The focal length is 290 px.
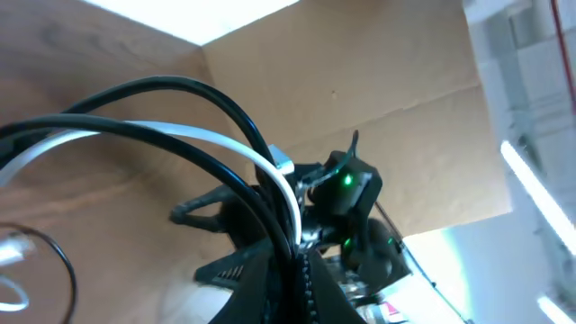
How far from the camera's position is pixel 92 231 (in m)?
0.413

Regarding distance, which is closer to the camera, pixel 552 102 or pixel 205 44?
pixel 205 44

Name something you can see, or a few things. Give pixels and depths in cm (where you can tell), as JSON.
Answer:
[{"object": "cardboard wall", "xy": [360, 82], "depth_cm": 89.2}, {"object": "white cable", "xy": [226, 145]}]

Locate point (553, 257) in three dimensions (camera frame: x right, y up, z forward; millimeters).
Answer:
(2739, -993, 3017)

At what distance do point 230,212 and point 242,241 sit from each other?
36 mm

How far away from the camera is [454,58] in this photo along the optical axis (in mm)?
832

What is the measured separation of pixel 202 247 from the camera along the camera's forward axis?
65.7 cm

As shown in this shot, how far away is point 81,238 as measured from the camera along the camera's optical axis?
0.394 m

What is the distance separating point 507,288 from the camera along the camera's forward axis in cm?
315.0

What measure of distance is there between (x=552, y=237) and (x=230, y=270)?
393.9 cm

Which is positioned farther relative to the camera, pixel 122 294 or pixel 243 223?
pixel 122 294

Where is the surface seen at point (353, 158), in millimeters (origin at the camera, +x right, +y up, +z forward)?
(78, 5, 362)

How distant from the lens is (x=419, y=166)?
2.984 ft

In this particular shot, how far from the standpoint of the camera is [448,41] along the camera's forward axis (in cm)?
82.7

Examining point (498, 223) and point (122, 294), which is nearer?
point (122, 294)

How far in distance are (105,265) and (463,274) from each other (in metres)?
3.699

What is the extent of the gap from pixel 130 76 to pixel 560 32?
138.30 inches

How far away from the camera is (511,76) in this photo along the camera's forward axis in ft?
9.276
